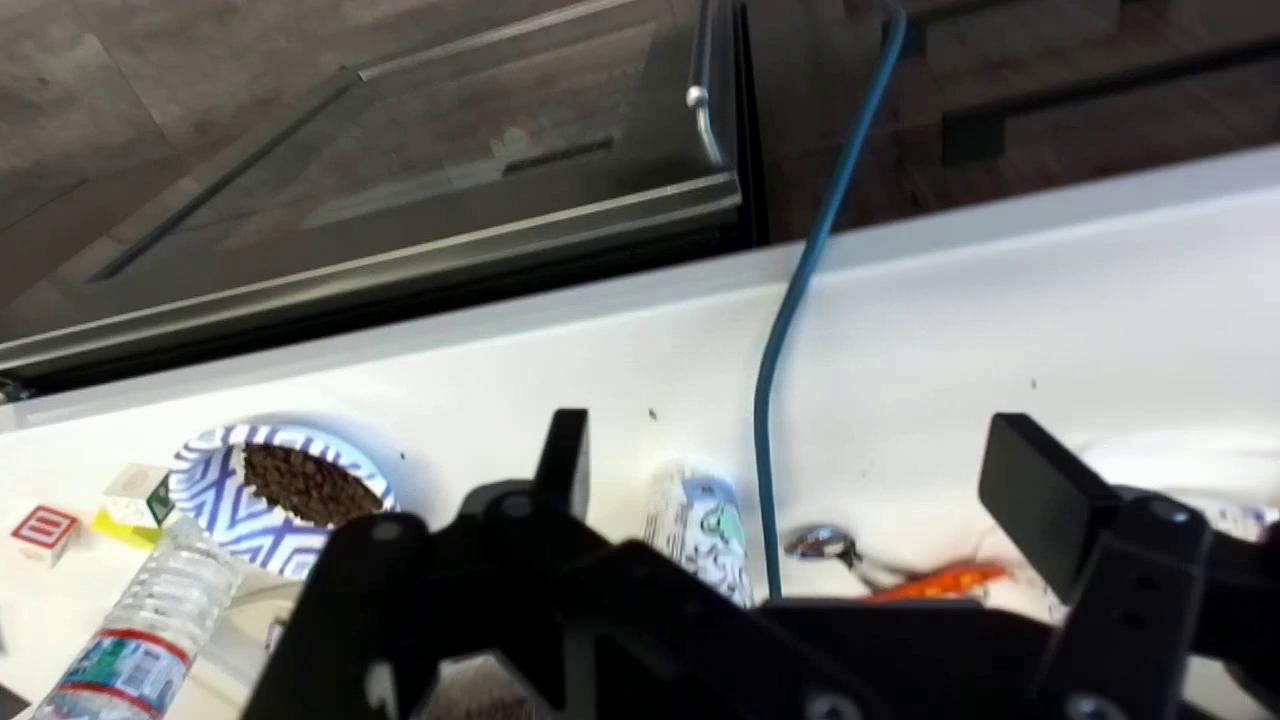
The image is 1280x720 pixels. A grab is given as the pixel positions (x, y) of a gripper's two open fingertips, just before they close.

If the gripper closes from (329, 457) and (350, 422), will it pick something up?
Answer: Yes

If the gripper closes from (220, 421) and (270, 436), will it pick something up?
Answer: No

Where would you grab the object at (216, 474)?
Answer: [[199, 410], [261, 454]]

